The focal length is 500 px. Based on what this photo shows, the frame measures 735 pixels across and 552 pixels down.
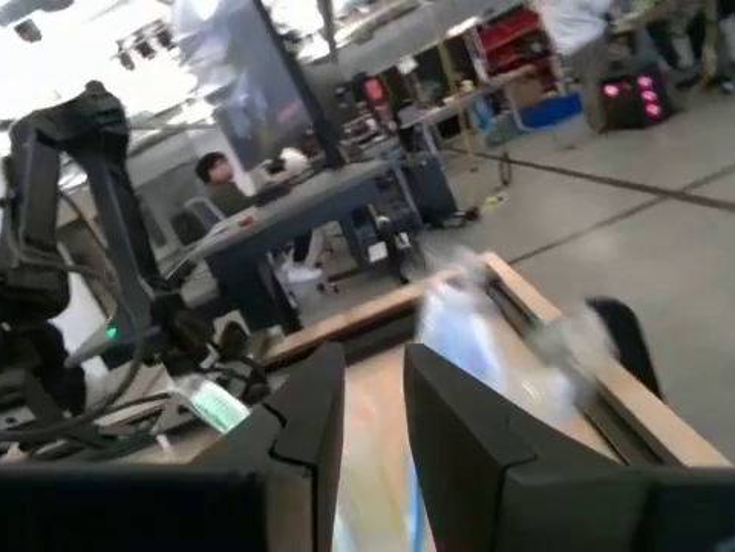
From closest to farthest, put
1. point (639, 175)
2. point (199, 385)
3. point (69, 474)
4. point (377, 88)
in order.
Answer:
1. point (69, 474)
2. point (199, 385)
3. point (639, 175)
4. point (377, 88)

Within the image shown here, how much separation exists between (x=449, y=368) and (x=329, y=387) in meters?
0.024

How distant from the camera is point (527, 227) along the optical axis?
333.4cm

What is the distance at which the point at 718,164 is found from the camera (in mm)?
2970

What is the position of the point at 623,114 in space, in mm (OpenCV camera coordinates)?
(2175, -1379, 4405)

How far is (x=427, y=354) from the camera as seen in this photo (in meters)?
0.100

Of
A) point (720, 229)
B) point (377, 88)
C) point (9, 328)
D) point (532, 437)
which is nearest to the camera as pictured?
point (532, 437)

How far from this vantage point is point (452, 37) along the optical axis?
4.863 meters

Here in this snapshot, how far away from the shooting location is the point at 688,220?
8.224 ft

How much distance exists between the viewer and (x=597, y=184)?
11.549 ft

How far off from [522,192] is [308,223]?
3436 millimetres

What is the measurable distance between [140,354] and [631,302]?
1996 millimetres

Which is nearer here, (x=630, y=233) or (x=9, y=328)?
(x=9, y=328)

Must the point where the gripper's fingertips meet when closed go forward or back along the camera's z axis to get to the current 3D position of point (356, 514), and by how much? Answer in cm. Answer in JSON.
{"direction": "forward", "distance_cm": 24.2}

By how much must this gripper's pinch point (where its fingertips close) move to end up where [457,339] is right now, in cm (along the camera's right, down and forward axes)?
(3.6, 0.8, 10.6)

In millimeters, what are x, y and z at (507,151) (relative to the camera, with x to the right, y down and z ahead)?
(1490, -1341, 5465)

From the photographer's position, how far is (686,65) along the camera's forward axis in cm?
452.7

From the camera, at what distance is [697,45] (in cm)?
439.8

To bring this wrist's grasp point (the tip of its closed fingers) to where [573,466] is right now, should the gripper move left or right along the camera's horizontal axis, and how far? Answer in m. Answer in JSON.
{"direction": "right", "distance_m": 0.022}

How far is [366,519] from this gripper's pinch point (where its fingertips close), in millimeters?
277

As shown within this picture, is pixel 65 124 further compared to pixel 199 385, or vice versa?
pixel 65 124

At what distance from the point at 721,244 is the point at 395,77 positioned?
338.8 cm

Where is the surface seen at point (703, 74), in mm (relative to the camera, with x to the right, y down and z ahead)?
(2822, -1700, 4407)

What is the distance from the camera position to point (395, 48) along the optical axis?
4753 mm

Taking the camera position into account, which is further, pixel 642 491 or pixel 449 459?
pixel 449 459

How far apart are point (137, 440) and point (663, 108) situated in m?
4.782

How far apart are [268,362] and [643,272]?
2067mm
